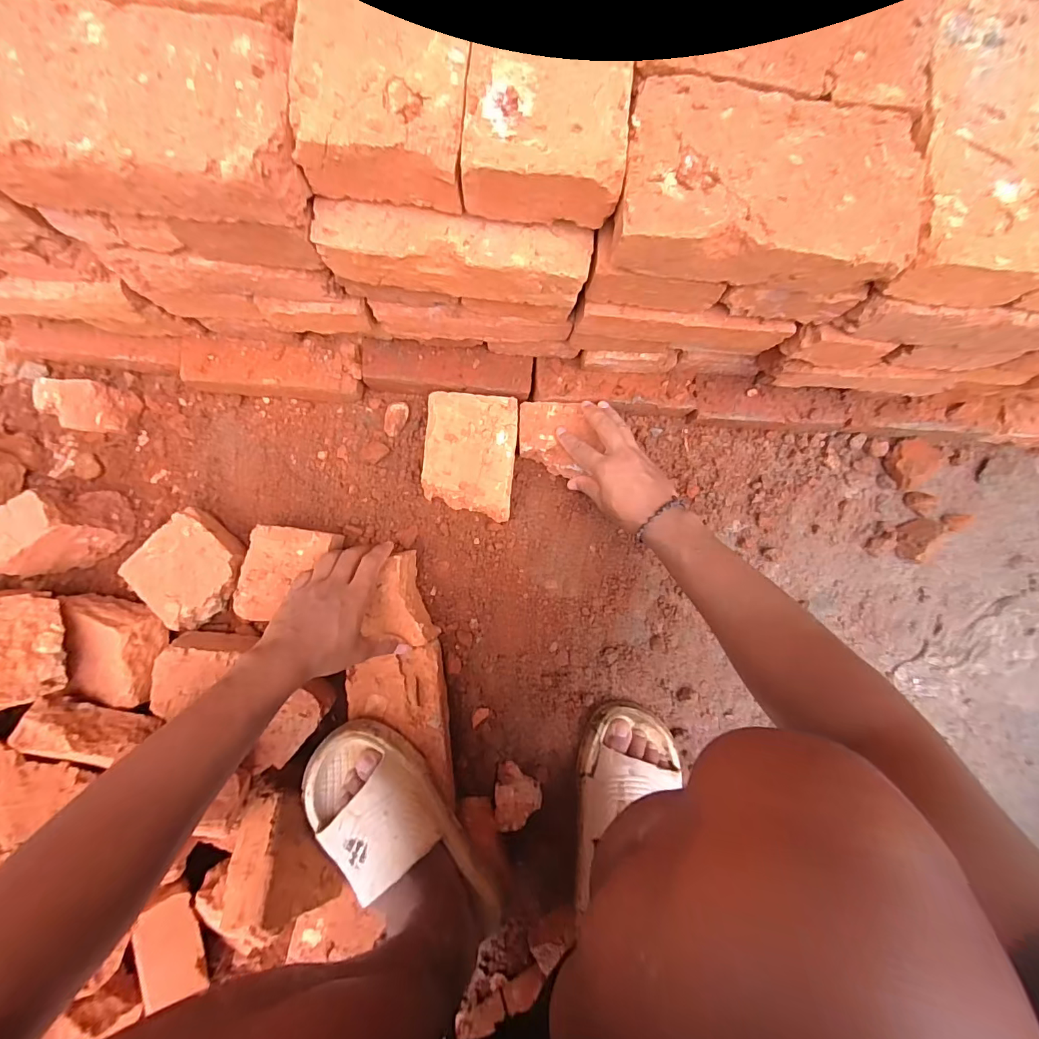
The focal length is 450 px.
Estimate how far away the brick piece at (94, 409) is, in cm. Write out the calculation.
Opposite edges: (31, 399), (142, 408)
Actual span ≈ 12.9 cm
Span in the image = √((142 − 31)² + (408 − 399)²) = 111 px
Distance = focal length × actual span ÷ span in the image = 450 × 12.9 ÷ 111 = 52.3 cm
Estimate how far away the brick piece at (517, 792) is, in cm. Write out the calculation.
Opposite edges: (512, 760), (512, 833)
Actual span ≈ 8.3 cm
Span in the image = 833 − 760 = 73 px
Distance = focal length × actual span ÷ span in the image = 450 × 8.3 ÷ 73 = 51.2 cm
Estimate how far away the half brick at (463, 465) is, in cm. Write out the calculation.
Opposite edges: (469, 393), (469, 511)
Actual span ≈ 14.1 cm
Span in the image = 511 − 393 = 118 px
Distance = focal length × actual span ÷ span in the image = 450 × 14.1 ÷ 118 = 53.8 cm
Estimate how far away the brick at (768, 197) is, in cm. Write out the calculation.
Opposite edges: (623, 187), (923, 187)
Actual span ≈ 20.1 cm
Span in the image = 923 − 623 = 300 px
Distance = focal length × actual span ÷ span in the image = 450 × 20.1 ÷ 300 = 30.1 cm
